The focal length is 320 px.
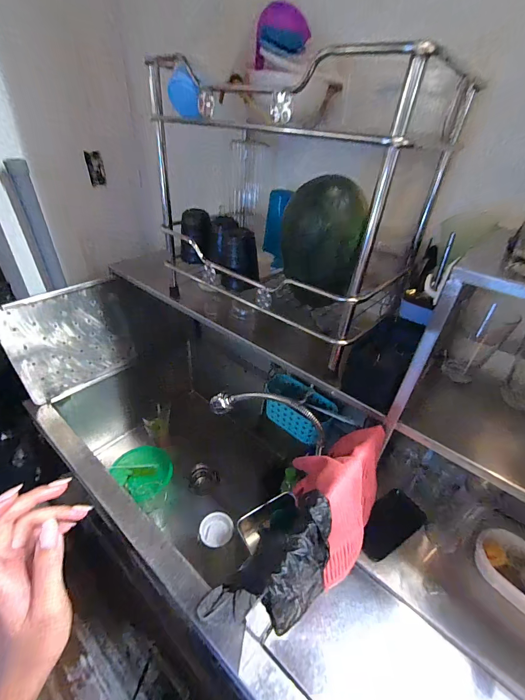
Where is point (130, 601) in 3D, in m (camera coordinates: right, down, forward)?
(-0.497, 0.945, 1.189)

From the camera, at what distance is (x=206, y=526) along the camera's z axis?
717 millimetres

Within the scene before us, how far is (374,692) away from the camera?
0.59 metres

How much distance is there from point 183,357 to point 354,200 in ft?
3.09

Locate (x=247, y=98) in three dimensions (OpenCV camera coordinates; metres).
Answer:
(-0.029, -0.472, 0.604)

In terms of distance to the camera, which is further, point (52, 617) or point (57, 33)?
point (57, 33)

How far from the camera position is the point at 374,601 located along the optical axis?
578 mm

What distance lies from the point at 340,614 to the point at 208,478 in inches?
24.52

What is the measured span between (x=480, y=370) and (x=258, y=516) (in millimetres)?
530

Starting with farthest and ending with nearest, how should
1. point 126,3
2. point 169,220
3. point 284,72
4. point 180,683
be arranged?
point 180,683 > point 126,3 > point 169,220 > point 284,72

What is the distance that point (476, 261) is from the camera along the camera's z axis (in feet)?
1.81

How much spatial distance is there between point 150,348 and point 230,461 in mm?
513

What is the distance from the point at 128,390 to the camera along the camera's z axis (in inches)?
44.09

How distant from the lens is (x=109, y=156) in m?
1.02

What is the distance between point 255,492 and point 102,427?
583 mm

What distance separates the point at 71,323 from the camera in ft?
2.91

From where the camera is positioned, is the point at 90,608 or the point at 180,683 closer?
the point at 180,683

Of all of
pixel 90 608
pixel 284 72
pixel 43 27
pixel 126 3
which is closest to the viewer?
pixel 284 72

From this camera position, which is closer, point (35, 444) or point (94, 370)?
point (94, 370)

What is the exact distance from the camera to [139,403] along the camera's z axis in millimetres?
1145

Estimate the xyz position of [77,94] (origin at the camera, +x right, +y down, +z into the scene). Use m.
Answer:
(-0.510, -0.704, 0.889)

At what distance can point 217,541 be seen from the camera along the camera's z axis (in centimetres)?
67.9

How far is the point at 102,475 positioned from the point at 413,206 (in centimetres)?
89.8
